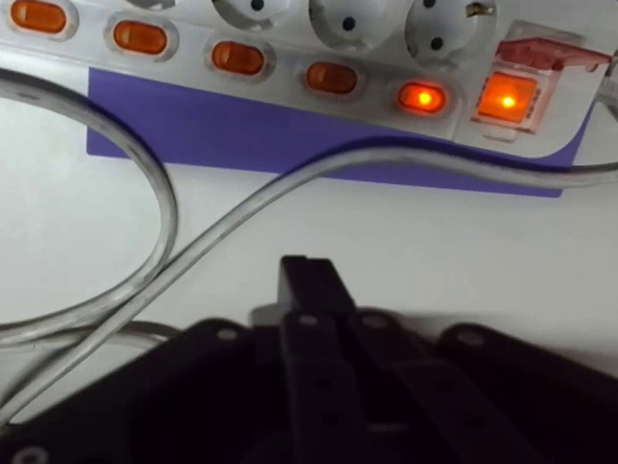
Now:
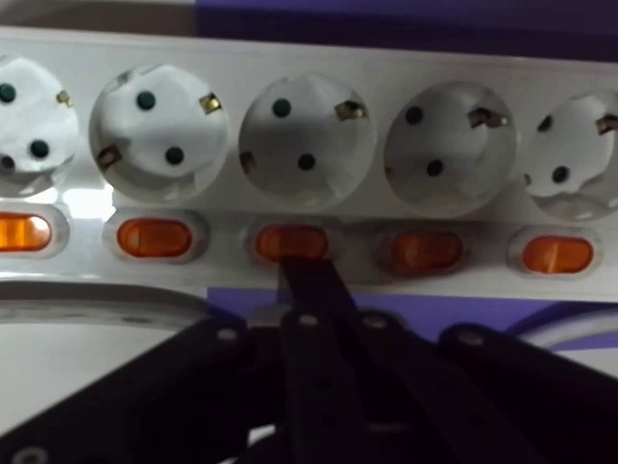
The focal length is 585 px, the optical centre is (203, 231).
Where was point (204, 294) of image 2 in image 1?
[86, 90]
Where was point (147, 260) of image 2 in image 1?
[31, 33]
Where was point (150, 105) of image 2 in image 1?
out of view
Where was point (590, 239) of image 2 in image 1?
[355, 70]
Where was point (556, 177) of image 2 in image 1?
[346, 25]
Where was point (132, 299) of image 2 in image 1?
[28, 83]
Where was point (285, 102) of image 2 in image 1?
out of view
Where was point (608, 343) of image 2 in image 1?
[388, 177]
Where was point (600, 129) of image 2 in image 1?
out of view
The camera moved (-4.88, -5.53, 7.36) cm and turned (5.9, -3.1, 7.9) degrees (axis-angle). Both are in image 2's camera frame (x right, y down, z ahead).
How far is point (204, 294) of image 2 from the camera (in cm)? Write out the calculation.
Same point in image 1: (86, 90)
Lens distortion: small
Corrected for the turn = (86, 90) rotated by (-5.9, 3.1, -7.9) degrees = (107, 168)
Parallax in y = 168 − 294 = -126 px
Pixels from centre = 168 − 231 = -63 px
Depth = (focal length × move down − pixels from centre × move ahead) ÷ parallax = (585 × (-5.53) − (-63) × 7.36) ÷ (-126) = (-3235.05 − (-463.68)) ÷ (-126) = -2771.37 ÷ (-126) = 22.0 cm
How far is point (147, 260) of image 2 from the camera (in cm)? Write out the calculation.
Same point in image 1: (31, 33)
Lens distortion: small
Corrected for the turn = (31, 33) rotated by (-5.9, 3.1, -7.9) degrees = (49, 122)
Parallax in y = 122 − 260 = -138 px
Pixels from centre = 122 − 231 = -109 px
Depth = (focal length × move down − pixels from centre × move ahead) ÷ parallax = (585 × (-5.53) − (-109) × 7.36) ÷ (-138) = (-3235.05 − (-802.24)) ÷ (-138) = -2432.81 ÷ (-138) = 17.6 cm
